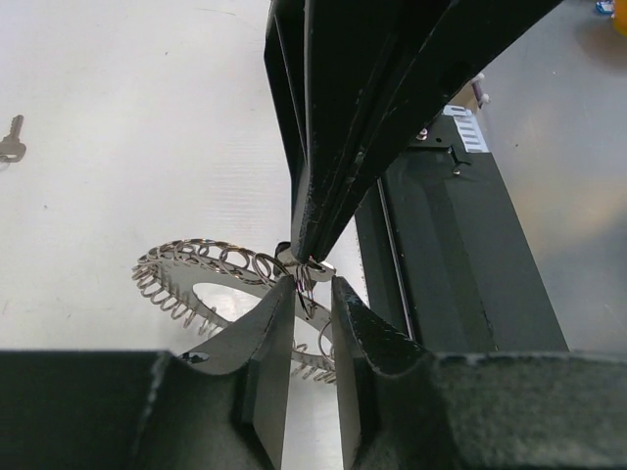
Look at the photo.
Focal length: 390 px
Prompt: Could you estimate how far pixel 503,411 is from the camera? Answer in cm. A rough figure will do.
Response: 3 cm

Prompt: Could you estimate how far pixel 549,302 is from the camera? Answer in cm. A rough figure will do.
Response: 34 cm

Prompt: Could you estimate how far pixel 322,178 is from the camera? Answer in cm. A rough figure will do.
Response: 11 cm

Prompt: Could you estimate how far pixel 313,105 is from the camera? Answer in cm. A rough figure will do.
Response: 10 cm

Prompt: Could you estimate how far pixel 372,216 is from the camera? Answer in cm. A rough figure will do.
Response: 36 cm

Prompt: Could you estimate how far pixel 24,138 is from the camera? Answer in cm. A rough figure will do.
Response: 33 cm

